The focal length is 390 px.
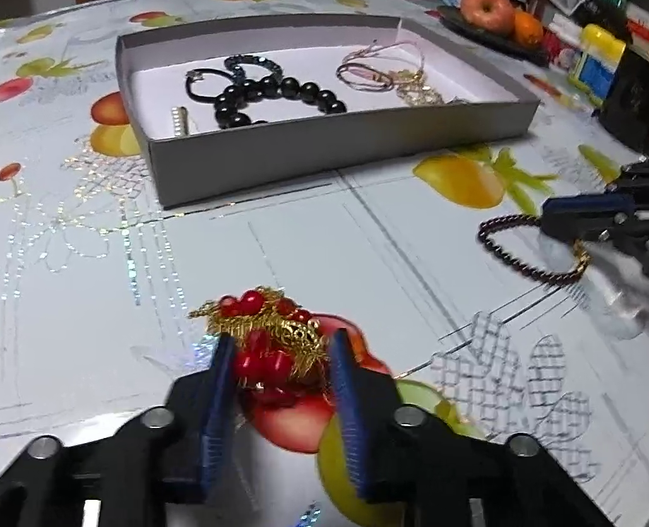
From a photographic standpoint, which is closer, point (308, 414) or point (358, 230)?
point (308, 414)

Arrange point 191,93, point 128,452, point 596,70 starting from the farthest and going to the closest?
point 596,70 > point 191,93 > point 128,452

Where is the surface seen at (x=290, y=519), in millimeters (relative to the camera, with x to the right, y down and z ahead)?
(-8, 77, 98)

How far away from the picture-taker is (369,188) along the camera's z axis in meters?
0.20

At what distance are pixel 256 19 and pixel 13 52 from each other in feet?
1.06

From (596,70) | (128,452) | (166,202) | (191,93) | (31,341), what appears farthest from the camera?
(596,70)

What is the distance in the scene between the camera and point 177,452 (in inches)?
2.72

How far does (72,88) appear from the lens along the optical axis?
0.25 meters

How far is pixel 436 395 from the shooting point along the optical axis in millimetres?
133

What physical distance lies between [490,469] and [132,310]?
130 millimetres

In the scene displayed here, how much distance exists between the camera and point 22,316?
121mm

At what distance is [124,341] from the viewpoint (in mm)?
126

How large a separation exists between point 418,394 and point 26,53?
508mm

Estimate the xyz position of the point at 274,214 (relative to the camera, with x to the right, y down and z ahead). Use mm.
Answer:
(-23, -23, 181)

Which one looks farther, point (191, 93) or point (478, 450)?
point (191, 93)

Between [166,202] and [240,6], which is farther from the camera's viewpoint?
[240,6]

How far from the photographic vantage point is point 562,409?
133 millimetres

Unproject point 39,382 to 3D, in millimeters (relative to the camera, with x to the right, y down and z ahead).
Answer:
(-101, 45, 107)

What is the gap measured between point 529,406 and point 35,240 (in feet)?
0.75

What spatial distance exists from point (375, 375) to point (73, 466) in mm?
77

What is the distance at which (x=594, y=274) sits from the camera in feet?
0.63

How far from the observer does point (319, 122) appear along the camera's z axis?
17.6 cm

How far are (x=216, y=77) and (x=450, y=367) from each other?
0.863 feet
